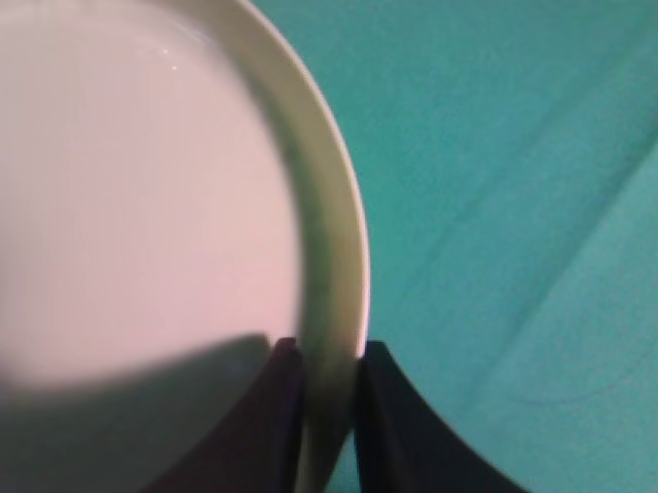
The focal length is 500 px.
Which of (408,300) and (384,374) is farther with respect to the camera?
(408,300)

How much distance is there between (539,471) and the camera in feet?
0.477

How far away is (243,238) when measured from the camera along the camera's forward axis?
126mm

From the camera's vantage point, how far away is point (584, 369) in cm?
15.0

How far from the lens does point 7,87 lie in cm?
12.1

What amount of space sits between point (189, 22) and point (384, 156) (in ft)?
0.212

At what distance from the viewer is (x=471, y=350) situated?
0.148m

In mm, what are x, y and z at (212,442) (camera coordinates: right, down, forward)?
(-18, 32, 75)

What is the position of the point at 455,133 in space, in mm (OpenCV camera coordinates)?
(39, -30, 159)

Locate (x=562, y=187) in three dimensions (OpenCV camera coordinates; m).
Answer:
(0.072, -0.013, 0.158)

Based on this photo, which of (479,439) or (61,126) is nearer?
(61,126)

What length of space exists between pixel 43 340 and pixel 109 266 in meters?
0.021

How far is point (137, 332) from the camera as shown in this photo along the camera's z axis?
0.386 feet

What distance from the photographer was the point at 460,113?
0.160 meters

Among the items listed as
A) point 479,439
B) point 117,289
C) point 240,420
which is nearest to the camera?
point 240,420

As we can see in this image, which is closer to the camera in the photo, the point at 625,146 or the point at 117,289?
the point at 117,289

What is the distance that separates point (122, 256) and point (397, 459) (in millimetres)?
80

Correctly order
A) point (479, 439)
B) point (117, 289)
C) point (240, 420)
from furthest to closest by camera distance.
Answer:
point (479, 439), point (117, 289), point (240, 420)

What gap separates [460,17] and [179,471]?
15.4 cm

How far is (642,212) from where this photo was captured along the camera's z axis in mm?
157

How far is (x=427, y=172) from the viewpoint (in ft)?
0.503

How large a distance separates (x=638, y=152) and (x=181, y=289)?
5.64 inches

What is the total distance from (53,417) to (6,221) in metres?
0.045
